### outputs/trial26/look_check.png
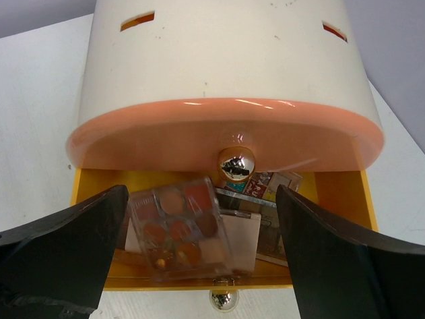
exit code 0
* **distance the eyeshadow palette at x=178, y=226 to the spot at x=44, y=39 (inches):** 16.1
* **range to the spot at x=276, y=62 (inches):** 5.0
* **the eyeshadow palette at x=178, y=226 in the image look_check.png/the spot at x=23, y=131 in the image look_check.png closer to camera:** eyeshadow palette at x=178, y=226 in the image look_check.png
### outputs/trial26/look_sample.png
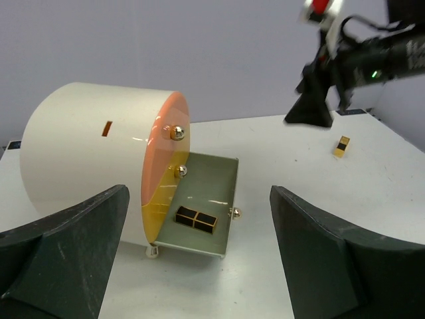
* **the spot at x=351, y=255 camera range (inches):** 2.6
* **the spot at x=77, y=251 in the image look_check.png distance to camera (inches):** 3.8
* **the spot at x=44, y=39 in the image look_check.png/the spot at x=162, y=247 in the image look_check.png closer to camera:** spot at x=162, y=247 in the image look_check.png
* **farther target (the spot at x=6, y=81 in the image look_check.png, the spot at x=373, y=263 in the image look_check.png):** spot at x=6, y=81 in the image look_check.png
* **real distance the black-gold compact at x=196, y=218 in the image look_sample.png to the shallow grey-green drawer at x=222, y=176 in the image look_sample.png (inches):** 4.1
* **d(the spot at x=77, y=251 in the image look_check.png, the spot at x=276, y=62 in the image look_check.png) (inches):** 4.7
